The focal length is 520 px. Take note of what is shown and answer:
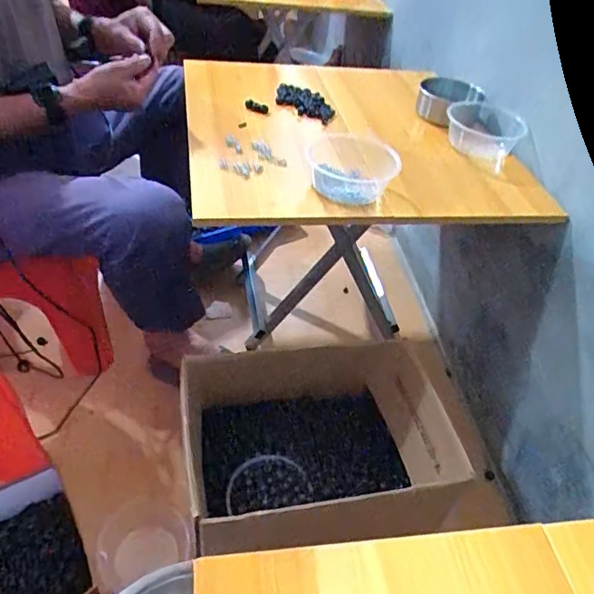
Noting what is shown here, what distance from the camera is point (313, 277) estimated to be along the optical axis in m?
1.150

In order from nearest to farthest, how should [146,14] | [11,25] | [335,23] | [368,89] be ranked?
1. [11,25]
2. [146,14]
3. [368,89]
4. [335,23]

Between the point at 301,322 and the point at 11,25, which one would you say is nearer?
the point at 11,25

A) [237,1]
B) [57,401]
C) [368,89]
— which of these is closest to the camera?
[57,401]

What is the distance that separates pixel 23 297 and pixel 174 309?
11.67 inches

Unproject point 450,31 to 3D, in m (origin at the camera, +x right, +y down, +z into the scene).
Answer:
(0.485, -0.839, 1.647)

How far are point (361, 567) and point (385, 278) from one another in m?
1.195

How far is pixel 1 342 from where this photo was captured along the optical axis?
108.2cm

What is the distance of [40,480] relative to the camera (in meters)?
0.897

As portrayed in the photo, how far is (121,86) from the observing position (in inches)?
36.94

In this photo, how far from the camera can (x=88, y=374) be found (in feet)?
3.629

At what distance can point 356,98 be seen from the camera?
4.303 feet

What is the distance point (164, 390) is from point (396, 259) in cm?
77.1

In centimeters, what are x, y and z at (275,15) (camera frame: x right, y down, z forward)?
(-8.2, -108.1, 200.5)

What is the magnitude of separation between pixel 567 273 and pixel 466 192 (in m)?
0.233

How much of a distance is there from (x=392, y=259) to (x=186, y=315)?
28.16 inches

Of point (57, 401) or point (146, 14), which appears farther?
point (57, 401)

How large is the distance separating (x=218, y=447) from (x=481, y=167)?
2.295 feet

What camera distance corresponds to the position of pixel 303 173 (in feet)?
2.824

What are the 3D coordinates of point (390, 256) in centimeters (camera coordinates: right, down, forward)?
(27.6, -11.9, 153.8)

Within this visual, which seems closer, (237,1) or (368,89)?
(368,89)

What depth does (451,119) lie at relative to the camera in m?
0.963

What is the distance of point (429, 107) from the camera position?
1.050 m
